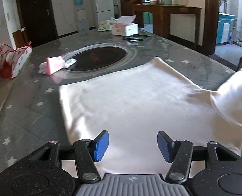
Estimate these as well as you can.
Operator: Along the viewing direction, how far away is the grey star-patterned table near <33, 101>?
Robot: 0.342 metres
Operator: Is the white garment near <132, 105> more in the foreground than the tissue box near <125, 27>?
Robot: Yes
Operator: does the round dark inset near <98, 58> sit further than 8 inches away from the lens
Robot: Yes
